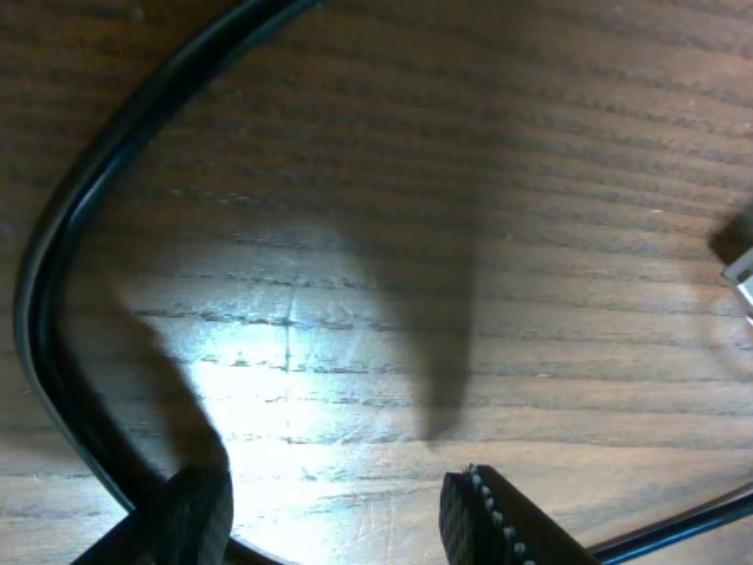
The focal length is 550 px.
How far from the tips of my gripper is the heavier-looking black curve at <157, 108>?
Approx. 2.7 inches

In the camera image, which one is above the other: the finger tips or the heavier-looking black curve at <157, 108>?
The heavier-looking black curve at <157, 108>

